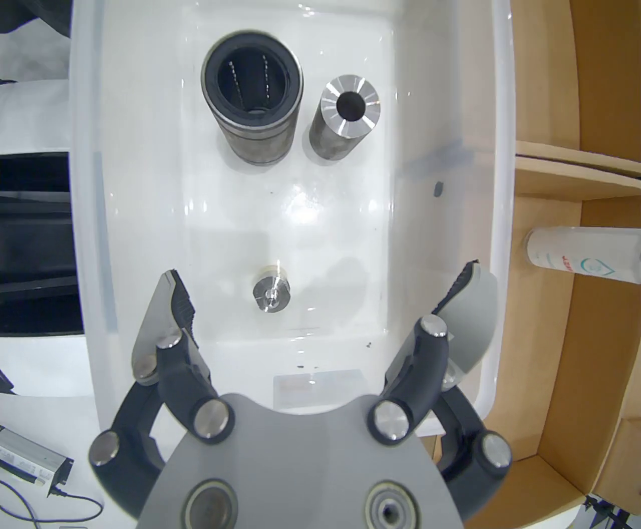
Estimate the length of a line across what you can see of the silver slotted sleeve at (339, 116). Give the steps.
True size ≈ 3.6 cm
Edges: (317, 108), (373, 128)
Apparent size = √((373 - 317)² + (128 - 108)²) = 59 px
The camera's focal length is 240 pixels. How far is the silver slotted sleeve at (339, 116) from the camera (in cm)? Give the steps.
Distance from the camera = focal length × true size / apparent size = 240 × 3.6 / 59 = 14.6 cm
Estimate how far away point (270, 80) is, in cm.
13.6
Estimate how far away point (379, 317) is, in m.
0.220
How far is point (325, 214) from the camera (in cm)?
20.2
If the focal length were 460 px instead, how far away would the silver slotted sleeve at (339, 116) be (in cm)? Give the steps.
Distance from the camera = focal length × true size / apparent size = 460 × 3.6 / 59 = 28.1 cm
